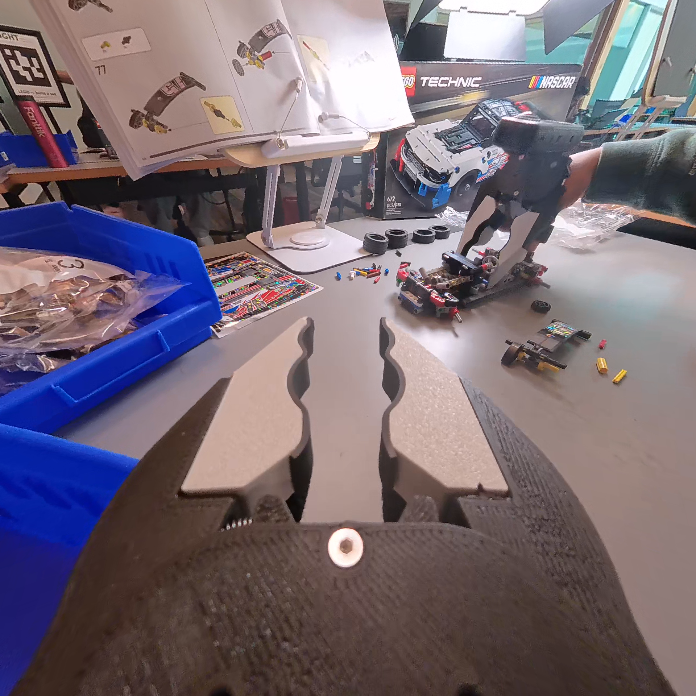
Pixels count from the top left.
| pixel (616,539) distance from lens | 176 mm |
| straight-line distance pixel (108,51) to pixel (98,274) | 207 mm |
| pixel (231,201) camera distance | 2525 mm |
